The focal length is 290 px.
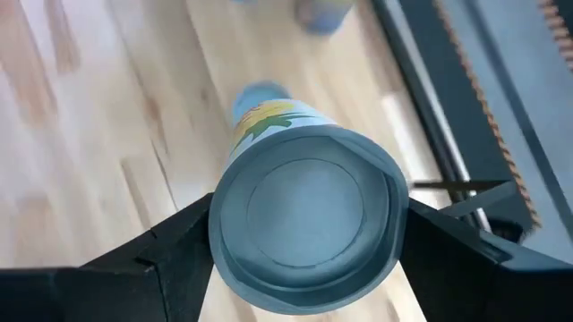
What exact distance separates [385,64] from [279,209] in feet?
1.31

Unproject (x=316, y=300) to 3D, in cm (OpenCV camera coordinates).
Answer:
(1.0, 4.7, 9.8)

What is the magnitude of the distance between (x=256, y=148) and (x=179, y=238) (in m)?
0.03

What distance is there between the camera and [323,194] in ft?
0.30

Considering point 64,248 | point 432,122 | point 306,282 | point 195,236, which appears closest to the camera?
point 195,236

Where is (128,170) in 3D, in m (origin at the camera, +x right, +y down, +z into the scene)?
(-0.199, 0.011, 0.360)

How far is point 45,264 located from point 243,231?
1.232ft

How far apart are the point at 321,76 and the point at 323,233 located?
0.990 ft

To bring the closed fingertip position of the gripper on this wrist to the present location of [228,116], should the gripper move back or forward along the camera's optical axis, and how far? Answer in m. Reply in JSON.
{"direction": "forward", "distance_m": 0.238}

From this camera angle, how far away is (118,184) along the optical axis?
0.36 m

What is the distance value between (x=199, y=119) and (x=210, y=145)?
0.04m

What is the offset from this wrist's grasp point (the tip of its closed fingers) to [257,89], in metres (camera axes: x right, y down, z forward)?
(-0.041, -0.091, 0.185)

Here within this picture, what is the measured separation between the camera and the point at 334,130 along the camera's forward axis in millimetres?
80

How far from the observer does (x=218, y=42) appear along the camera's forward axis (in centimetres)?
35.2

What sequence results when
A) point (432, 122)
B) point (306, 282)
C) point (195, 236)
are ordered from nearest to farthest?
point (195, 236) < point (306, 282) < point (432, 122)

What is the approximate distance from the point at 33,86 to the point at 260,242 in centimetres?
41.8

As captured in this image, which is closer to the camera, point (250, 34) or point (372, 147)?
point (372, 147)

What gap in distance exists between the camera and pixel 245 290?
3.64 inches

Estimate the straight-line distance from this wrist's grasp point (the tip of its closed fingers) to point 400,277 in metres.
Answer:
0.35

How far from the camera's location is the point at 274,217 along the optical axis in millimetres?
93

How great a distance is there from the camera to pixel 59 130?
13.91 inches

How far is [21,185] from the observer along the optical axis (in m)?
0.34

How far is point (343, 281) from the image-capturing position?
0.10 meters

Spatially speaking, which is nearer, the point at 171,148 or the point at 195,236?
the point at 195,236

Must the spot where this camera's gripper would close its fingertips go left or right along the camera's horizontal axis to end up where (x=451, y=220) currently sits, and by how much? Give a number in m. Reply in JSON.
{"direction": "right", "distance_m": 0.036}

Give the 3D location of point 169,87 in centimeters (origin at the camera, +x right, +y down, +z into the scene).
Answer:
(-15.4, -9.8, 37.9)

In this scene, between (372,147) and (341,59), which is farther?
(341,59)
